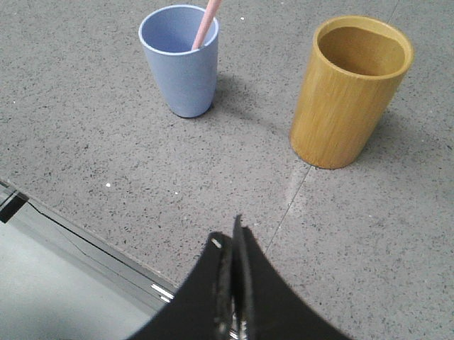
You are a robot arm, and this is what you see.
In the camera's view, which way would the pale pink chopstick at pixel (197,42) need to slide to line up with the bamboo cylinder at pixel (362,58): right or left?
[a] left
[b] right
[b] right
Does dragging the bamboo cylinder at pixel (362,58) leftward take it away from the middle of the image?
[a] no
[b] yes
[a] no
